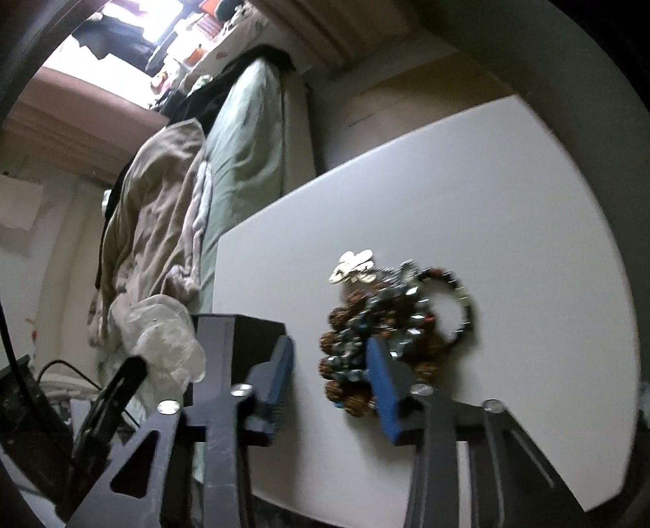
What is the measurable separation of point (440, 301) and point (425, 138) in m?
0.153

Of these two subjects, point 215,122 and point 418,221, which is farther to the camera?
point 215,122

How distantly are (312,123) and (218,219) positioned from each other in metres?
0.949

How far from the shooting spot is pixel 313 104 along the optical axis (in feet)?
3.703

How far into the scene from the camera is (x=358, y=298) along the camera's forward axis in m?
0.171

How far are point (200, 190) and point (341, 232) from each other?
15.92 inches

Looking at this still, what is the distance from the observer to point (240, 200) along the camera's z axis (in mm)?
453

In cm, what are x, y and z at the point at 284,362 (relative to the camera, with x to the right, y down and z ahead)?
(-1.8, 3.5, 10.1)

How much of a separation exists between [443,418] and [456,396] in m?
0.100

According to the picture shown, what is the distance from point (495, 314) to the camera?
0.451 ft

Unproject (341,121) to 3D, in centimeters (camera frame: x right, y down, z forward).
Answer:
(5.8, -71.0, 96.2)

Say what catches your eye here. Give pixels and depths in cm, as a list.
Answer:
- desk (507, 203): 14.4 cm
- black box (239, 329): 19.7 cm

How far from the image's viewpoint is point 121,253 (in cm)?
64.2

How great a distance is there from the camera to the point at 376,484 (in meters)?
0.145

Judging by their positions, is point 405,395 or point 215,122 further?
point 215,122

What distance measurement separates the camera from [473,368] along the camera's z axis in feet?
0.451

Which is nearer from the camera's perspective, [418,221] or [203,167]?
[418,221]

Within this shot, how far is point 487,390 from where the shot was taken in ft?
0.416
